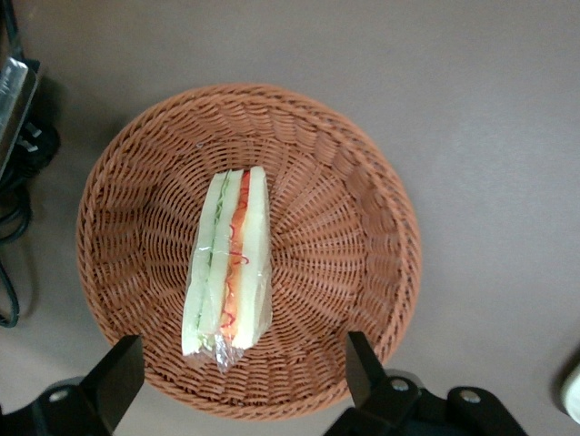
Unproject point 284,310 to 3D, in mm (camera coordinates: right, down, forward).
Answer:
(-6, 90, 339)

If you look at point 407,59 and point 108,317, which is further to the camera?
point 108,317

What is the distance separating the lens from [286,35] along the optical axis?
1.000 ft

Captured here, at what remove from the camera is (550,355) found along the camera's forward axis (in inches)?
13.11

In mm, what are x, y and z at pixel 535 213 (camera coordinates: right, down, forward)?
(218, -4, 309)

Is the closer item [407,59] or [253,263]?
[253,263]

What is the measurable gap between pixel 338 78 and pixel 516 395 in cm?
35.1

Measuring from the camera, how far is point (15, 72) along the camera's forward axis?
0.850 feet

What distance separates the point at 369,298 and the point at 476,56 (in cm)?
22.3

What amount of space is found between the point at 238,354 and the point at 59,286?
0.267m

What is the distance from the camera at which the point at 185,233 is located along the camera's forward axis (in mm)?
333

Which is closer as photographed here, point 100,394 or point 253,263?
point 100,394

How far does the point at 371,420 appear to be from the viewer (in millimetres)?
84

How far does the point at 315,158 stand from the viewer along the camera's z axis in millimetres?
309

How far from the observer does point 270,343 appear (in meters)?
0.350

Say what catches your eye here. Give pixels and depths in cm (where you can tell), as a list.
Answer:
- ribbed wicker basket (363,228): 31.6 cm
- film-wrapped sandwich (227,265)

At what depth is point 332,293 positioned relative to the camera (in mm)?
331

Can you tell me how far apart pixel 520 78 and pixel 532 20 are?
0.043 m
